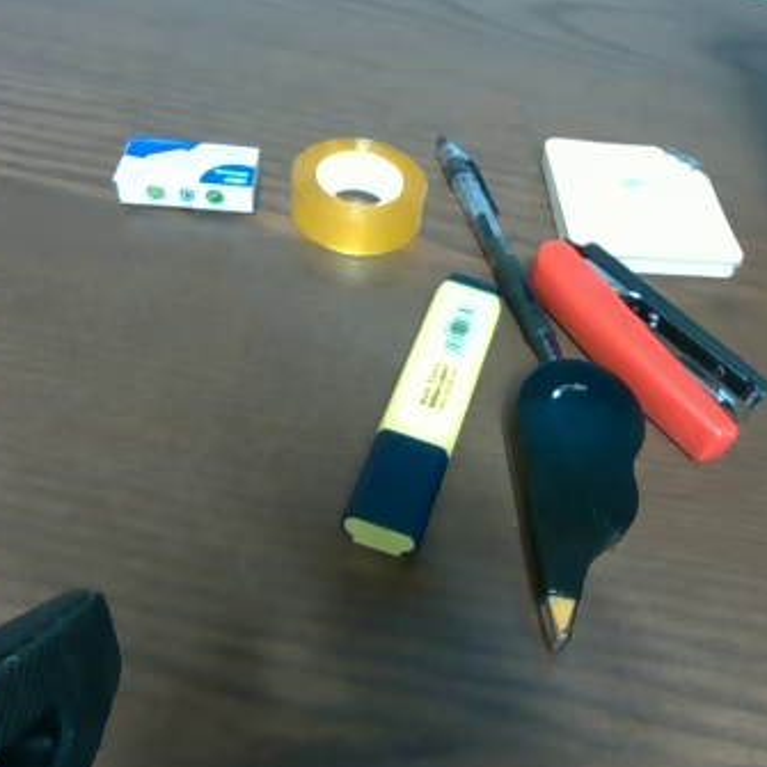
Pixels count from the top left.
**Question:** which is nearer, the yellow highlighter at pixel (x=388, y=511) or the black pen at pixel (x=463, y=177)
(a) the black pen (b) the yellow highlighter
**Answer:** (b) the yellow highlighter

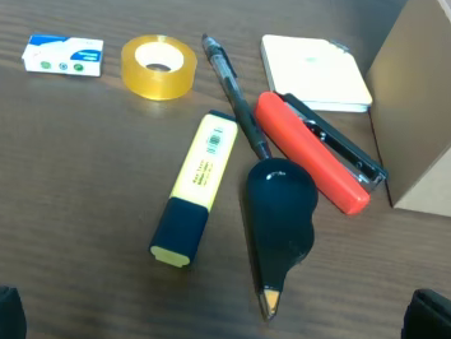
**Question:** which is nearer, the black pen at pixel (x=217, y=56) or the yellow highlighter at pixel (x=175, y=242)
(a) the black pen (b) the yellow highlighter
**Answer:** (b) the yellow highlighter

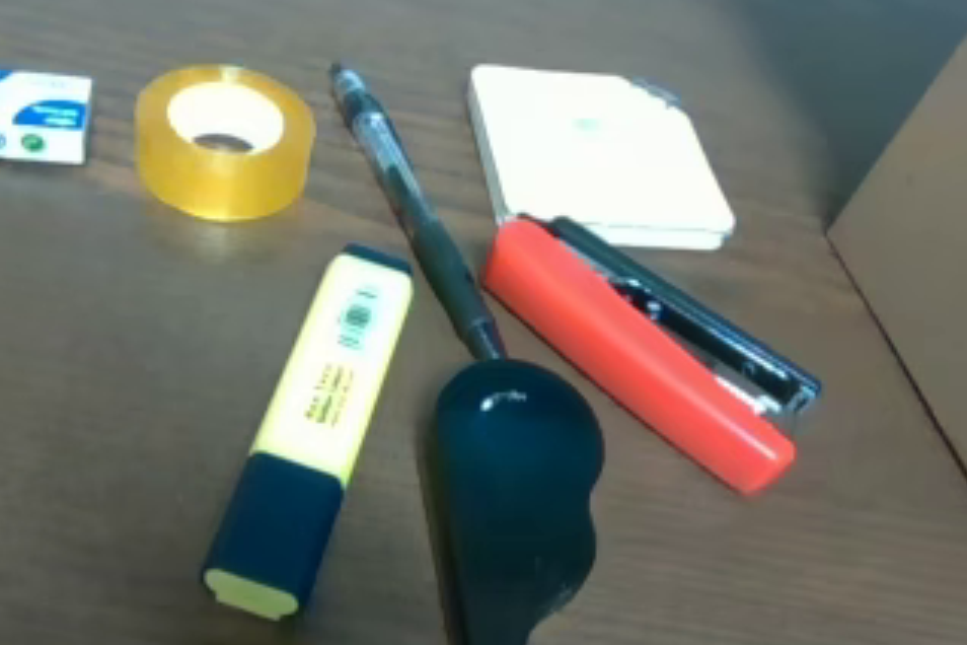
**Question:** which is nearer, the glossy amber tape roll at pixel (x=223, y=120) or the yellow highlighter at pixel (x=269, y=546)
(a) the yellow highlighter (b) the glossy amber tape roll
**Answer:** (a) the yellow highlighter

